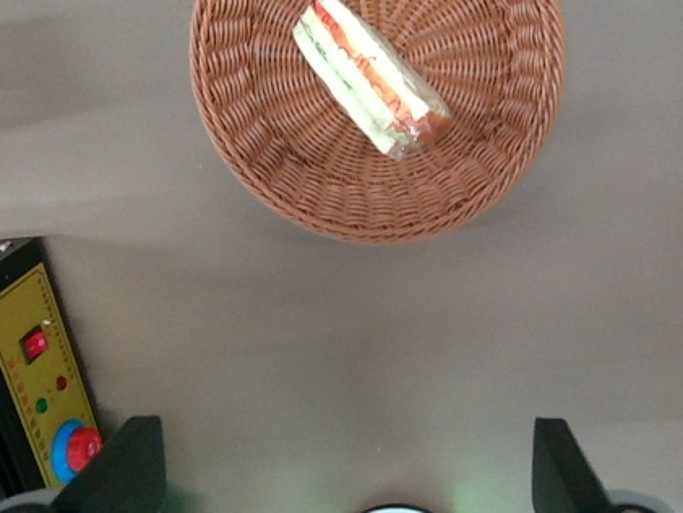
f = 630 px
**Question:** is the camera less than 200 mm away from the sandwich
If it isn't there, say "can't see it".
**Answer:** No.

**Question:** What is the distance between the camera and the surface at x=627, y=336? Roughly is fine.
**Answer:** 613 mm.

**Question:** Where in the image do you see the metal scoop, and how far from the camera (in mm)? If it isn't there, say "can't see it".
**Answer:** can't see it

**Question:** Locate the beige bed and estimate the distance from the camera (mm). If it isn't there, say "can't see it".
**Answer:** can't see it

**Question:** Is the surface at x=378, y=23 farther from the camera than the surface at x=427, y=510, or is it the other way around?
**Answer:** The surface at x=427, y=510.

